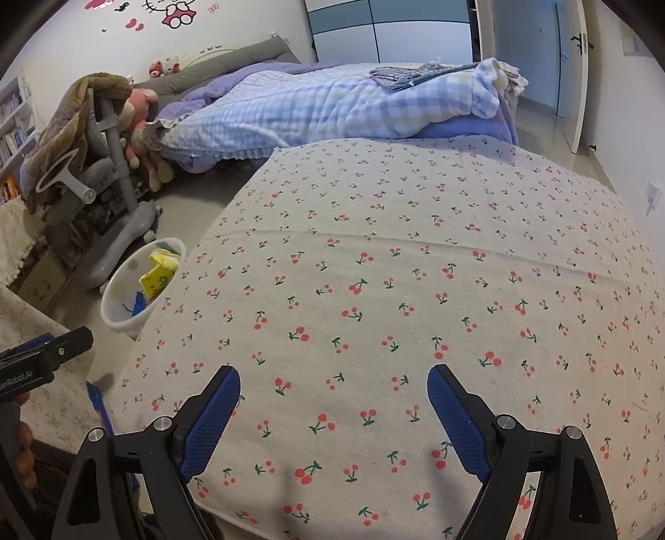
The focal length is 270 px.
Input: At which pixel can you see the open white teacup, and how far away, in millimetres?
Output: I don't see any open white teacup in this image.
Input: depth from camera for the table at column 419, row 252
[millimetres]
Output: ~254 mm
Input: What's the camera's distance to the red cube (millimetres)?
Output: I don't see the red cube anywhere in the frame.
Input: From the camera, how far is the point at column 503, row 338 (millimetres)?
Output: ~175 mm
Input: Give a pixel on the bin, and its distance along the optical axis in millimetres.
Output: column 130, row 295, 397 mm
